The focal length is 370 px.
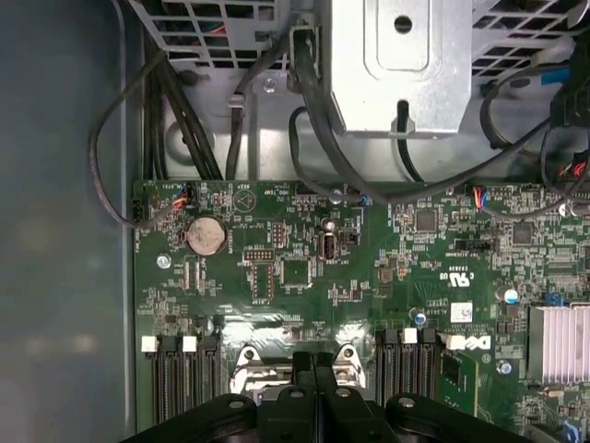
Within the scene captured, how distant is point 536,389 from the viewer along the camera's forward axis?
0.214 meters

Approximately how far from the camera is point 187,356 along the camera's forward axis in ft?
0.646

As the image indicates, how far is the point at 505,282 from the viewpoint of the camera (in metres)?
0.211

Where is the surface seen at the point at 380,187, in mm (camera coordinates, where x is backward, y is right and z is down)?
(-206, 49, -21)

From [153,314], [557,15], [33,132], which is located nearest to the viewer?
[33,132]

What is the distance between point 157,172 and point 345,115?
0.130 m

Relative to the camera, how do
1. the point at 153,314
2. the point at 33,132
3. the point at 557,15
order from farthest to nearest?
the point at 153,314 > the point at 557,15 > the point at 33,132

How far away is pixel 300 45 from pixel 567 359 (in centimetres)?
22.0

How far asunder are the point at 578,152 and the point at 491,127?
5.8 cm

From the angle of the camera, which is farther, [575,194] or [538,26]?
[575,194]

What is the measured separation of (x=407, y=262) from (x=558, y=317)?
0.090 metres

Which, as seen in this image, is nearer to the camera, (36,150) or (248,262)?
(36,150)

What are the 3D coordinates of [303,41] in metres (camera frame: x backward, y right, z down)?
(-0.139, 0.004, -0.071)

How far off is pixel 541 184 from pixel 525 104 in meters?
0.052

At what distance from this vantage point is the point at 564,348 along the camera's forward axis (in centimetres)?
20.4

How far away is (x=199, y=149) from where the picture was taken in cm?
20.9

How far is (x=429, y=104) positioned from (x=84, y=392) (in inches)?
6.91

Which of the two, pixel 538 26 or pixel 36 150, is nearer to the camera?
pixel 36 150

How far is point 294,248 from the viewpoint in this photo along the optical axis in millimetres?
203

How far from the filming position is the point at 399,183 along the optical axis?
0.206 meters

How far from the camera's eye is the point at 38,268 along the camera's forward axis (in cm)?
12.0

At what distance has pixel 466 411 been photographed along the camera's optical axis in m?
0.181

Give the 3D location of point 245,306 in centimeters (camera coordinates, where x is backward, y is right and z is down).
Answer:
(-20.3, -2.6, 4.5)
